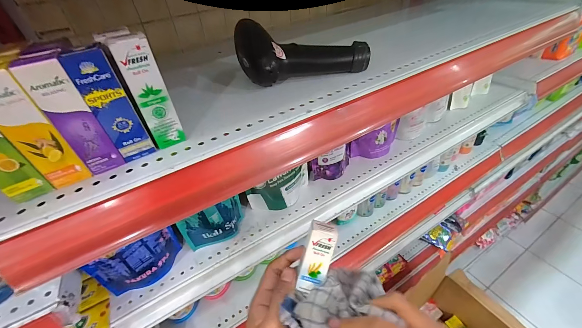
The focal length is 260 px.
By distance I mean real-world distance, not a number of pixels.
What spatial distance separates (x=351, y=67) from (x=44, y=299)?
0.39 metres

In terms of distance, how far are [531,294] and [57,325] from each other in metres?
1.93

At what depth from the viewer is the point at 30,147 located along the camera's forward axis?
0.18 meters

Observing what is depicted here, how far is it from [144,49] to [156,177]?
0.10 m

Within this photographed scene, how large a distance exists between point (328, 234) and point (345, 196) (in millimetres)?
177

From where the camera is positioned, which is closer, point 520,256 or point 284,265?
point 284,265

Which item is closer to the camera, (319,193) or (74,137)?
(74,137)

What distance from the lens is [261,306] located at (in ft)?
0.82

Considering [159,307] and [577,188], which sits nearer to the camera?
[159,307]

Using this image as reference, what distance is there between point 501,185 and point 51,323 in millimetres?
1357

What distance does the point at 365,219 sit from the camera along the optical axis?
54.9 centimetres

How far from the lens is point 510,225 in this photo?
152.1 centimetres

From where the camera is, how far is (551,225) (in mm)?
1566

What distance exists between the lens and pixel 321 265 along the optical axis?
0.808ft

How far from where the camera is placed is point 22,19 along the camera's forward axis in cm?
36.9

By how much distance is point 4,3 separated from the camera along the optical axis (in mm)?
350

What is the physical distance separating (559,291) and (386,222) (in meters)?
1.53

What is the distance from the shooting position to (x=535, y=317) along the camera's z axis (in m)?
1.30

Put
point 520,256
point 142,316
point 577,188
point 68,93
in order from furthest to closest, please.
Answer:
point 577,188, point 520,256, point 142,316, point 68,93

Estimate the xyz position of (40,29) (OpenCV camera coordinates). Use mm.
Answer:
(-375, -200, 383)

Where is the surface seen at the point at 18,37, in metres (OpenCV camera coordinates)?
(-0.396, -0.184, 0.371)

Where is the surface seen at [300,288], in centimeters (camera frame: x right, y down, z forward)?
(0.9, 12.3, 25.4)

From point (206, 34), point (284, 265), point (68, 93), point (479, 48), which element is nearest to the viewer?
point (68, 93)
